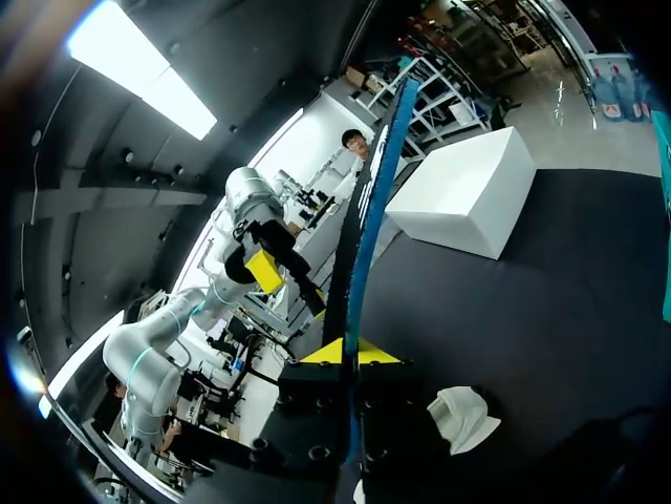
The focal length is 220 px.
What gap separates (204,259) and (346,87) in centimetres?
464.6

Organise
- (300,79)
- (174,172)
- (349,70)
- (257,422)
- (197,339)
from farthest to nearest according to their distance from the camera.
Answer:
(197,339)
(300,79)
(349,70)
(174,172)
(257,422)

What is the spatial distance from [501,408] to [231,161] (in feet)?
16.67

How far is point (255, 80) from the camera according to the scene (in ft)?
8.85

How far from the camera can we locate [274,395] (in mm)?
2514

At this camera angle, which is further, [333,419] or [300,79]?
[300,79]

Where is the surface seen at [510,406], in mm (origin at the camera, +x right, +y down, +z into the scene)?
(229, 214, 200)

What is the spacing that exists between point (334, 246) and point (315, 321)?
64.2cm

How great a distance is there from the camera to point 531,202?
37.6 cm

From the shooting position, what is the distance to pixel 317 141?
4210 mm

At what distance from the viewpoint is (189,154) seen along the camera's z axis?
274.9cm

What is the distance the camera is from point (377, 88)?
3.40m

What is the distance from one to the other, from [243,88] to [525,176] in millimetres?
4255

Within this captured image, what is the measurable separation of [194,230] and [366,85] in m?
4.88

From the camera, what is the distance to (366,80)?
135.23 inches

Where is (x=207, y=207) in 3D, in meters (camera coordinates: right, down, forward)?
(-3.120, -1.109, 3.947)

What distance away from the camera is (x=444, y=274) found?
0.51m

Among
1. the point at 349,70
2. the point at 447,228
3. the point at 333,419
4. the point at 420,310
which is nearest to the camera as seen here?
the point at 333,419

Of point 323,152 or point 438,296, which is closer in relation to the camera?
point 438,296

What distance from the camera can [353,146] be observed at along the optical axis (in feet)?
5.89

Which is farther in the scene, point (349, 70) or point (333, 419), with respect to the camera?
point (349, 70)

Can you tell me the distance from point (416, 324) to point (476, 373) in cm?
20.2

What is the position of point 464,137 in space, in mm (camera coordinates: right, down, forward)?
(1808, -1931, 2777)
